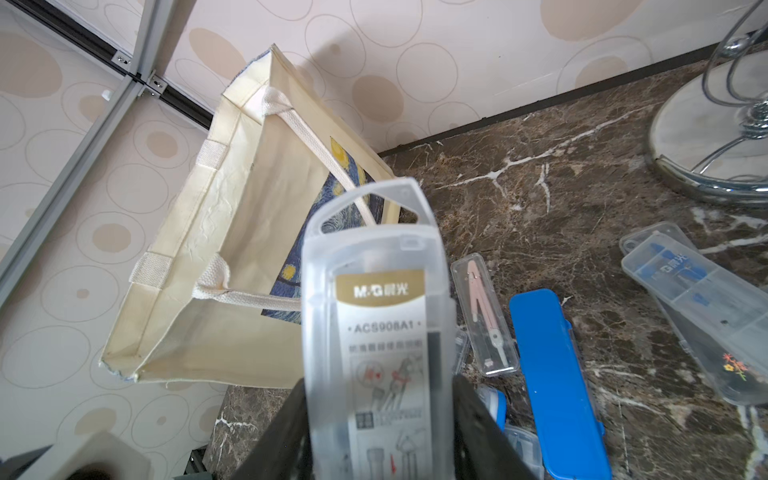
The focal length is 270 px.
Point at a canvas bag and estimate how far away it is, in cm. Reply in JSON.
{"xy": [206, 322], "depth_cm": 24.2}
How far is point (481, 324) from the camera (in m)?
0.33
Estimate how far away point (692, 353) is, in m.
0.22
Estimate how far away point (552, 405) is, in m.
0.25
